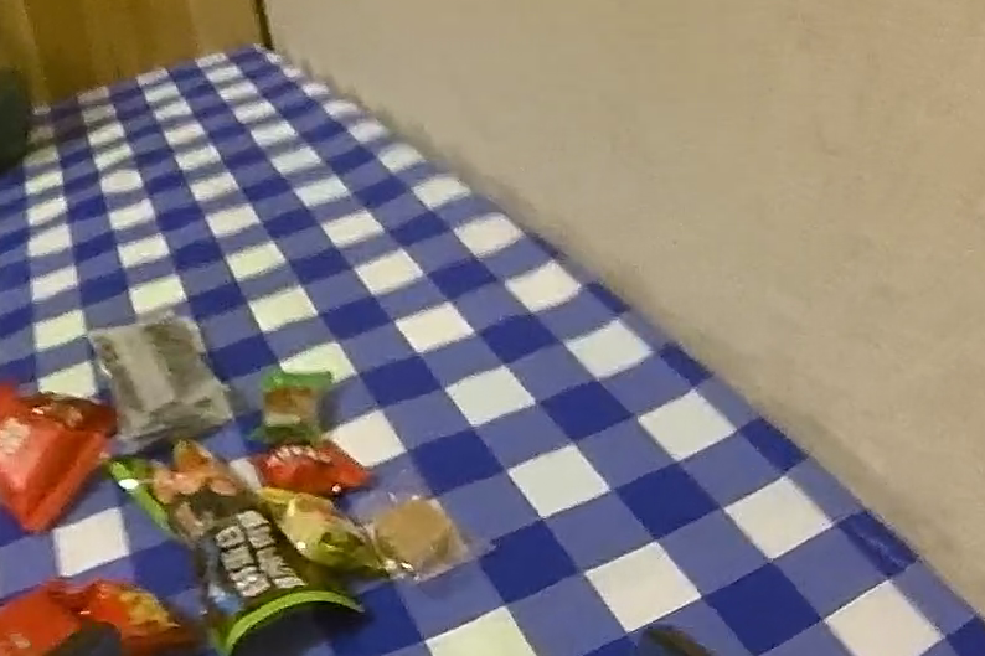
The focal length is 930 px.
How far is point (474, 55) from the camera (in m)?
0.452
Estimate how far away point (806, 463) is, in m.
0.304
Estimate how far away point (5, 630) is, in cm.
27.7
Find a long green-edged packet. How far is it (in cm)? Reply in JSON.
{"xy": [251, 551], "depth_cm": 29.8}
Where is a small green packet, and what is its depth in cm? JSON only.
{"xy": [297, 404], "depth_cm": 36.2}
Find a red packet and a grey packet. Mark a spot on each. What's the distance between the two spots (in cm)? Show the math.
Red packet: pixel (27, 454), depth ≈ 35.1 cm
Grey packet: pixel (160, 377), depth ≈ 37.6 cm
Gap in the image plane ≈ 5.8 cm
Depth gap = 37.6 - 35.1 = 2.5 cm
Distance = √(gap in the image plane² + depth gap²) = √(5.8² + 2.5²) = 6.3 cm
